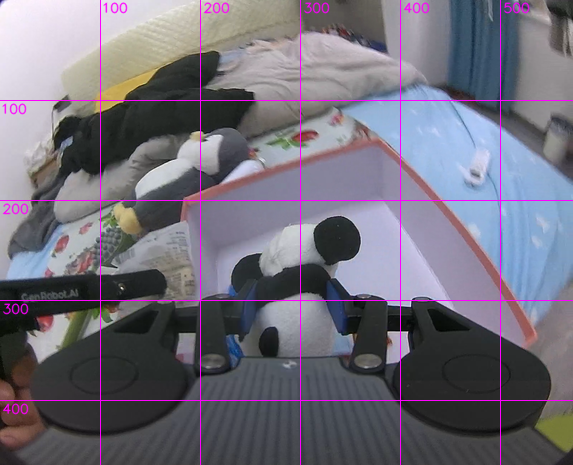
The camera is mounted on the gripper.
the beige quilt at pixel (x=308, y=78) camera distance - 74.2 cm.
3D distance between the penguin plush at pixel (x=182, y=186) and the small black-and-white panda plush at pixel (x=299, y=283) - 39.0 cm.
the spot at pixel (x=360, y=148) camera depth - 37.4 cm.
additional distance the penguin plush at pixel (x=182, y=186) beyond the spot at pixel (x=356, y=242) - 31.1 cm.
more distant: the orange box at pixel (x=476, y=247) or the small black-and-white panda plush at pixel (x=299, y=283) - The orange box.
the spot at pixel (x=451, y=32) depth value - 147.2 cm.
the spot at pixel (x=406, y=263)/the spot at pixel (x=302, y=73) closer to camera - The spot at pixel (x=406, y=263).
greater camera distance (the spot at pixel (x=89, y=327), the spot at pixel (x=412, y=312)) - The spot at pixel (x=89, y=327).
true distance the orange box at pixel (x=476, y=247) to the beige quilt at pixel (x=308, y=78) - 71.7 cm.
